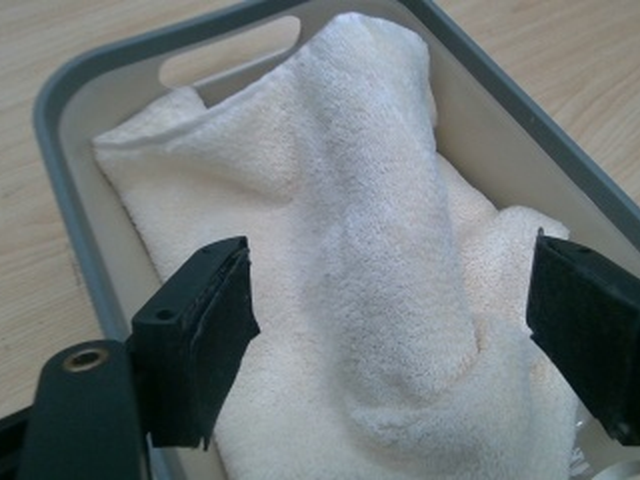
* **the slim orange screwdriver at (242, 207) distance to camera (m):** Not in frame
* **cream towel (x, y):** (363, 299)
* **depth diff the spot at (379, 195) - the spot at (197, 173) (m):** -0.055
